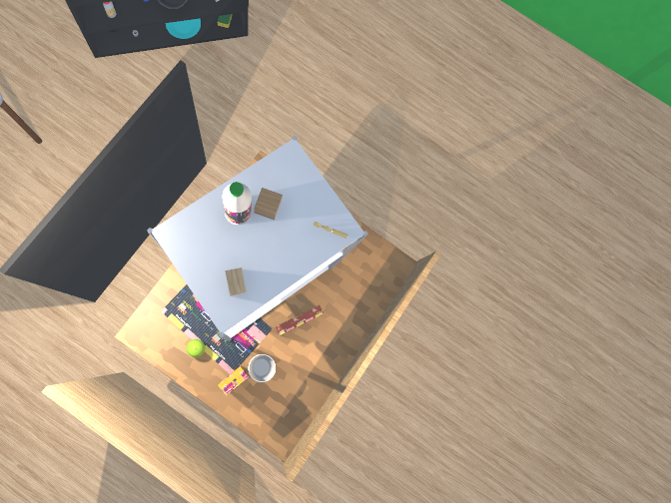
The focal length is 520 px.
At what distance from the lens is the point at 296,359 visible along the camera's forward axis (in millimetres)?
1820

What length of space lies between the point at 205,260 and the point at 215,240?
58mm

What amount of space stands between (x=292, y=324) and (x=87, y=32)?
70.27 inches

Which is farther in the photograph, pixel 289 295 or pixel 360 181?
pixel 360 181

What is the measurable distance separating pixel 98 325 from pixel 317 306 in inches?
47.99

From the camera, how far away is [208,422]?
7.808 feet

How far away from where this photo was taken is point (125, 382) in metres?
2.170

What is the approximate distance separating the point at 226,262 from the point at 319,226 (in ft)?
0.822

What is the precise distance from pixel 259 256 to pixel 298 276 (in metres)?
0.109

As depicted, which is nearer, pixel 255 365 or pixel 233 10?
pixel 255 365

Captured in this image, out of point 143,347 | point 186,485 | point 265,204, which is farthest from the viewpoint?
point 143,347

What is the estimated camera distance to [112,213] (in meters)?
1.913

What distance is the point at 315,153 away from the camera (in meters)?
2.713

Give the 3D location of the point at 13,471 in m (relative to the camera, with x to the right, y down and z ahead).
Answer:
(-1.426, 0.978, 2.201)

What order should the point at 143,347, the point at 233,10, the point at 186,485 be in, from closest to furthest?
1. the point at 186,485
2. the point at 143,347
3. the point at 233,10

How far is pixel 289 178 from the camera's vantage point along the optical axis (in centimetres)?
133.4

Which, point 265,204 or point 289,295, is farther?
point 289,295

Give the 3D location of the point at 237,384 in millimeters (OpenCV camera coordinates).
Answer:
(-307, 416, 1602)

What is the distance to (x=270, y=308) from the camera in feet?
5.986

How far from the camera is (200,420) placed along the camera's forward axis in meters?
2.375

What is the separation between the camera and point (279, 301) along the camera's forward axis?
72.22 inches

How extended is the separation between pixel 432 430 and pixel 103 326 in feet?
5.415

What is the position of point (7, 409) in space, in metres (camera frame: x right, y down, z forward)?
(-1.481, 0.717, 2.241)
